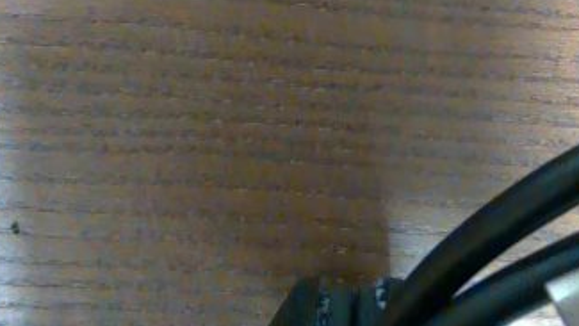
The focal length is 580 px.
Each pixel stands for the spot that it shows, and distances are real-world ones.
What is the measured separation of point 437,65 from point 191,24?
1.58 inches

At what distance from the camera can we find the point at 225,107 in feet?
0.306

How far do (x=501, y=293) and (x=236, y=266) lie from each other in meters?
0.046

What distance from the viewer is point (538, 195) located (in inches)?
2.82

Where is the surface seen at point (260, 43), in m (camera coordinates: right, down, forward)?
(-0.004, -0.019, 0.091)

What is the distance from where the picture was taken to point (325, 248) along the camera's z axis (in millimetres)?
99

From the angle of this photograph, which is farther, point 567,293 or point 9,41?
point 9,41

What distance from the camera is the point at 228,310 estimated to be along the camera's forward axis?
0.101 metres

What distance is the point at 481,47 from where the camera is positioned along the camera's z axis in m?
0.093

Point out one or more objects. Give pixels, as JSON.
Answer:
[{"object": "black cord", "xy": [572, 173]}]

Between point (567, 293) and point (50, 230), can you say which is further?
point (50, 230)

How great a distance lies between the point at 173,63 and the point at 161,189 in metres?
0.020

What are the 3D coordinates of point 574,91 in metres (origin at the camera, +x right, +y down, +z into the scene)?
(0.050, -0.012, 0.096)

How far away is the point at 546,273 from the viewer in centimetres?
6.4

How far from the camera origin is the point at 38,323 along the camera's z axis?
10.0 centimetres

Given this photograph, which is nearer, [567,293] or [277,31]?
[567,293]

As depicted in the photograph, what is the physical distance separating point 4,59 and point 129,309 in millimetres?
44

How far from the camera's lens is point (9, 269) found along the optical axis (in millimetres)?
98
